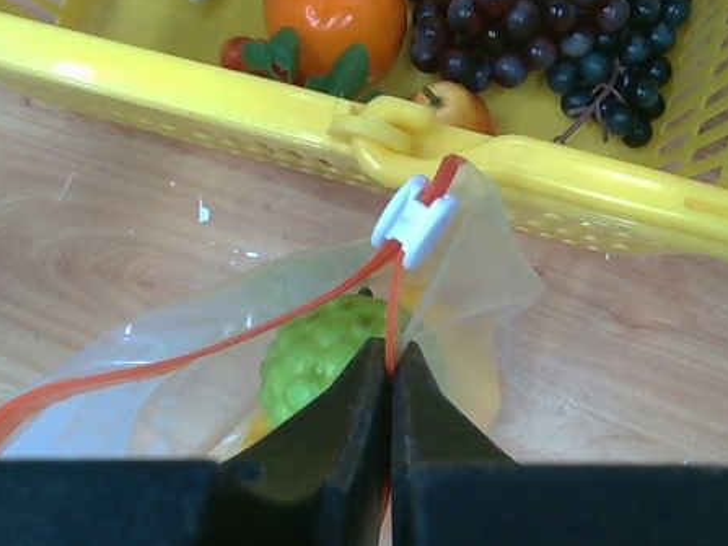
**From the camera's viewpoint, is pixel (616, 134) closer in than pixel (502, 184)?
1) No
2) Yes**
1

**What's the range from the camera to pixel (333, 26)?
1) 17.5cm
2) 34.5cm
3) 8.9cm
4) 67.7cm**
2

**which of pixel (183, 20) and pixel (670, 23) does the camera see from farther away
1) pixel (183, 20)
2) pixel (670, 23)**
1

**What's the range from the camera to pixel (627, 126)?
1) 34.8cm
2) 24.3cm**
1

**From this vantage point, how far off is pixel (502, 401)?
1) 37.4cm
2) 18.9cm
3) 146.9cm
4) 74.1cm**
1

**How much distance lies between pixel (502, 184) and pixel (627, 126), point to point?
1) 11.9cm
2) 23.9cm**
2

